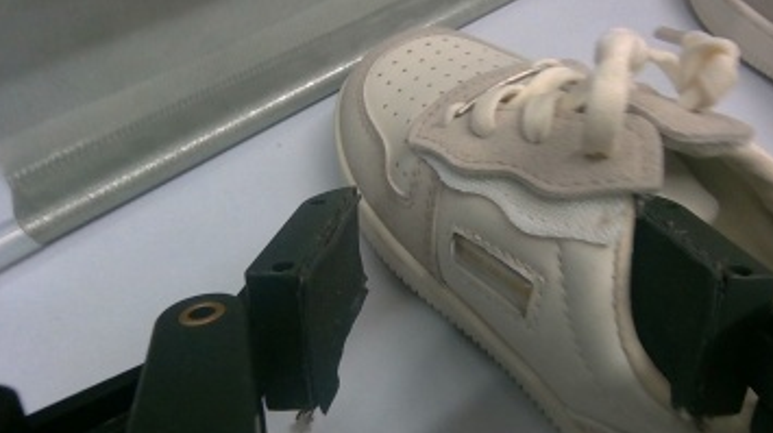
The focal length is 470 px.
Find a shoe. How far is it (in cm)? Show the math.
Location: (510, 153)
Opposite edges: (470, 336), (730, 117)
Size in pixels = sqrt((730 - 470)^2 + (336 - 117)^2) = 340 px
Physical size ≈ 7.6 cm
Depth = focal length * physical size / size in pixels = 470 * 7.6 / 340 = 10.5 cm
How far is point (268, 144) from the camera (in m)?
0.169
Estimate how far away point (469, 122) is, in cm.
10.9
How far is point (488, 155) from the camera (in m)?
0.102
